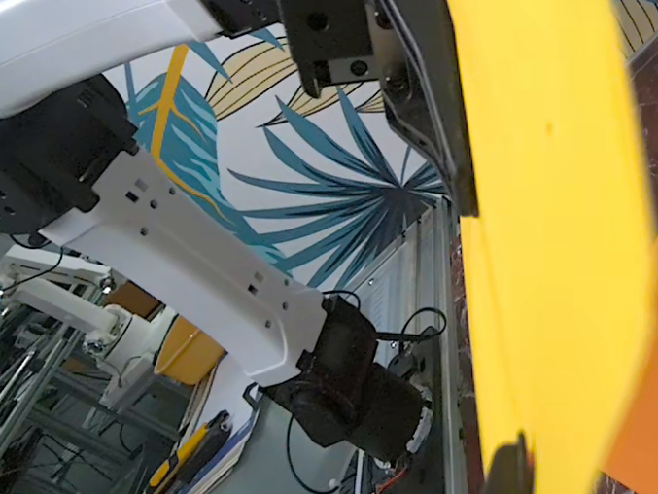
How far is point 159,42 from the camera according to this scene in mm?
346

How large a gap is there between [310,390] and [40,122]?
257 mm

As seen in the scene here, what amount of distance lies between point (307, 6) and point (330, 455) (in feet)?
2.017

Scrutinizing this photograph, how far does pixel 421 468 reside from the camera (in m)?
0.593

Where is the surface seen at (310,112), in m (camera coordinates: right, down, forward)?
(-0.020, -0.153, 0.826)

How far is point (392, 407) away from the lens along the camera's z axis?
59.8cm

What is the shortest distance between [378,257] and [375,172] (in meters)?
0.128

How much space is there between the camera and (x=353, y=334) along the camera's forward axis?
0.582 m

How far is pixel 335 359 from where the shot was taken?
56.6 centimetres

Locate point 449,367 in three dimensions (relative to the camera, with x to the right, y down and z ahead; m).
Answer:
(0.116, 0.105, 0.643)

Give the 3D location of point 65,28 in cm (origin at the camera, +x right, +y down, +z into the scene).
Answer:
(-12.5, -10.3, 36.2)

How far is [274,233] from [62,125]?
1.613 ft

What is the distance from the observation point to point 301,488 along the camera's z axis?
0.771 meters

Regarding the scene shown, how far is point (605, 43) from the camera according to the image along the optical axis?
5.0cm

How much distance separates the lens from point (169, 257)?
0.493m

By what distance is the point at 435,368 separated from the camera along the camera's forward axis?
661 millimetres
